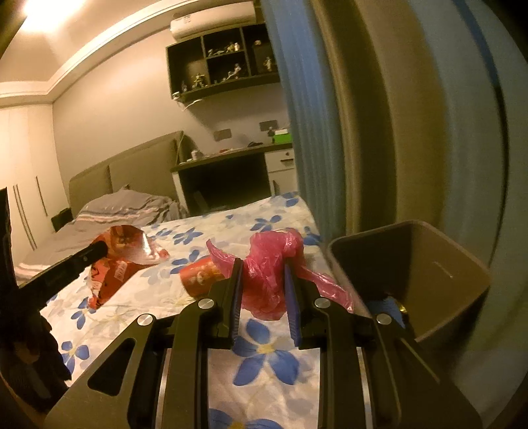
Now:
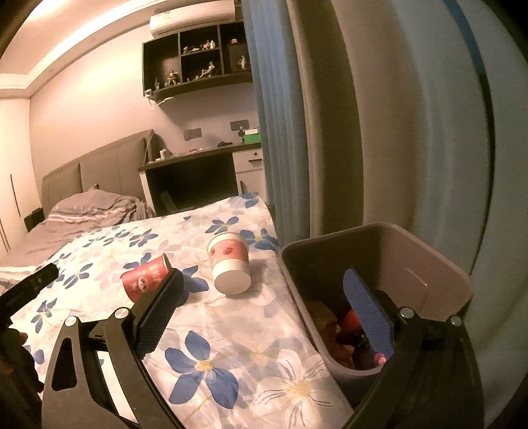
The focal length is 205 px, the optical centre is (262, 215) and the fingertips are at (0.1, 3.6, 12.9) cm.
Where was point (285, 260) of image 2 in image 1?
[332, 255]
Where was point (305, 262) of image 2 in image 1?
[348, 257]
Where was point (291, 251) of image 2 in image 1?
[335, 246]
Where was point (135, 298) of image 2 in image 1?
[194, 291]
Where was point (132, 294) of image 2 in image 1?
[190, 288]
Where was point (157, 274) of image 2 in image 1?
[217, 268]
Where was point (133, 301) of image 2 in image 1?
[191, 294]
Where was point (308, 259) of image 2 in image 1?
[350, 254]
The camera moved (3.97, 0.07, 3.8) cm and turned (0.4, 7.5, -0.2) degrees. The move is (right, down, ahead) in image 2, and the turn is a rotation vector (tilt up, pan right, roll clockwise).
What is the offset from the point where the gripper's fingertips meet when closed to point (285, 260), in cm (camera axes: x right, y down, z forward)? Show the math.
Same point in image 1: (332, 255)
Lens distortion: too large to triangulate
Depth ≈ 29.9 cm
Right of the camera ≈ 3.6 cm
Down from the camera ≈ 6.8 cm
From the fingertips = (right, down, depth) − fingertips = (3.6, 6.8, 29.9) − (0.1, 3.6, 12.9) = (3.5, 3.2, 17.0) cm
If I closed now, would that point be between the fingertips? no
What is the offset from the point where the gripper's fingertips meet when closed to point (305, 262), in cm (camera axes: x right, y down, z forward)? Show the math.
Same point in image 1: (348, 257)
Lens distortion: too large to triangulate
Depth ≈ 32.1 cm
Right of the camera ≈ 7.0 cm
Down from the camera ≈ 7.7 cm
From the fingertips = (right, down, depth) − fingertips = (7.0, 7.7, 32.1) − (0.1, 3.6, 12.9) = (6.9, 4.1, 19.2) cm
If I closed now, would that point be between the fingertips? no
